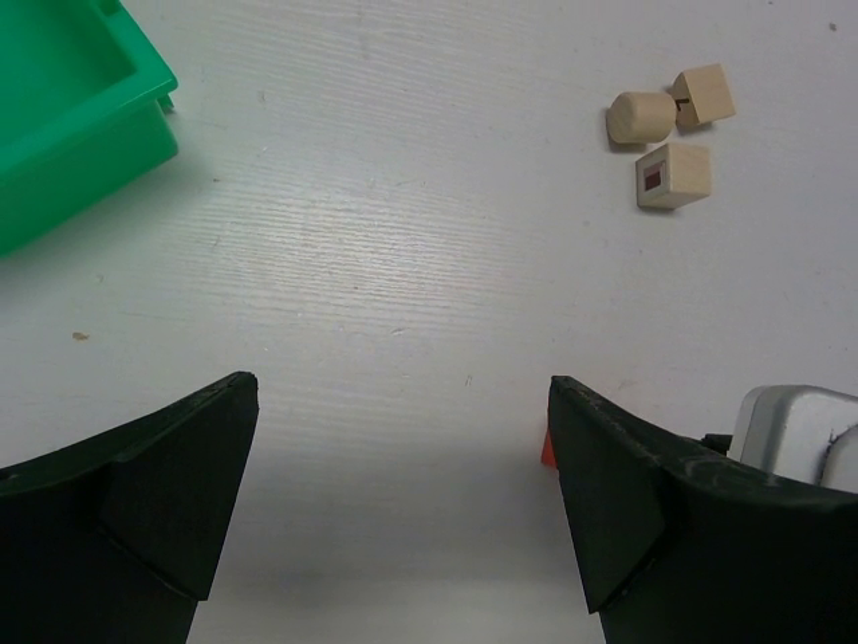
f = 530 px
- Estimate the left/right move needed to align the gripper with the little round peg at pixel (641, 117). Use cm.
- 13.3cm to the right.
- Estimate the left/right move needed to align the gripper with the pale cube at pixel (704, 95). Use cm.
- 18.2cm to the right.
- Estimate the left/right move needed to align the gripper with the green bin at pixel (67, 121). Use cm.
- 12.1cm to the left.
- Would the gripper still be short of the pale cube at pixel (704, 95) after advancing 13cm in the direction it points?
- Yes.
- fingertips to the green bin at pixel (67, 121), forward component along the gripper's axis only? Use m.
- 0.092m.
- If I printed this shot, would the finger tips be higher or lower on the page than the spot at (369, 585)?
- Higher.
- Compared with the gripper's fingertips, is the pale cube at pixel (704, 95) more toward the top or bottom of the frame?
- Top.
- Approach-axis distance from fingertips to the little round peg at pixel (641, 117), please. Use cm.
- 20.6cm.
